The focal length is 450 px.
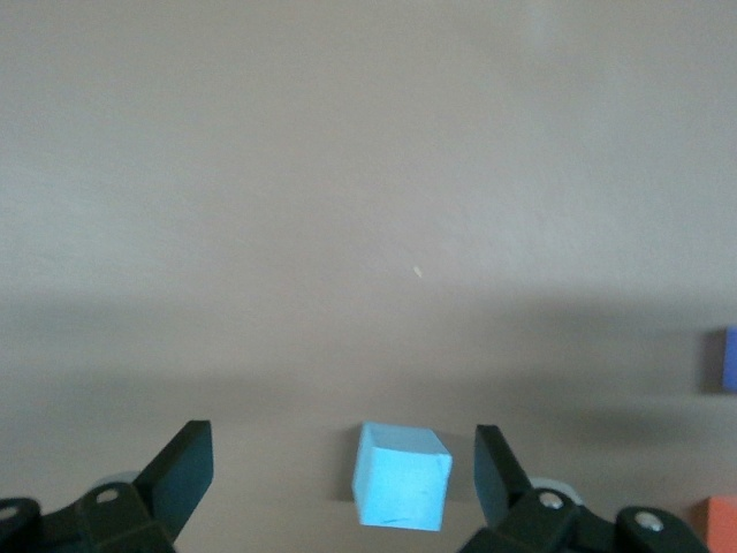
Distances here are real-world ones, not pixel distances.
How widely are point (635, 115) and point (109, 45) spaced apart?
0.446 meters

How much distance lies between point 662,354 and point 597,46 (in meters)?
0.282

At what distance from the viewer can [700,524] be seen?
1.347 feet

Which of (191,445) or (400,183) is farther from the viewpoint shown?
(400,183)

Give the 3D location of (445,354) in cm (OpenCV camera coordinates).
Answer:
(6.2, 6.2, 38.2)

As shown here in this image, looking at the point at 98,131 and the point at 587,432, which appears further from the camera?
the point at 587,432

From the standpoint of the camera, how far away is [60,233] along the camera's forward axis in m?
0.348

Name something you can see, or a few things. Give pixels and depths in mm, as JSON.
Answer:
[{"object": "blue block", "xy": [402, 475], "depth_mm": 320}]

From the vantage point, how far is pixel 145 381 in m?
0.359

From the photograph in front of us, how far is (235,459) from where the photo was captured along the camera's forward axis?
368 mm

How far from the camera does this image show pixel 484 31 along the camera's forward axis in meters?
0.379

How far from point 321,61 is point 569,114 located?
0.219m

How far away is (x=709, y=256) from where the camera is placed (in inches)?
16.01

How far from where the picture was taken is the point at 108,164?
0.351 metres

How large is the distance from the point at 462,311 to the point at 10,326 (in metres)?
0.362

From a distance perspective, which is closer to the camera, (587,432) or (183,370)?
(183,370)

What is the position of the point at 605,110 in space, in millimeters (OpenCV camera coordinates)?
(207, -152, 393)

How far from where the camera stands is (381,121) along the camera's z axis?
0.371m
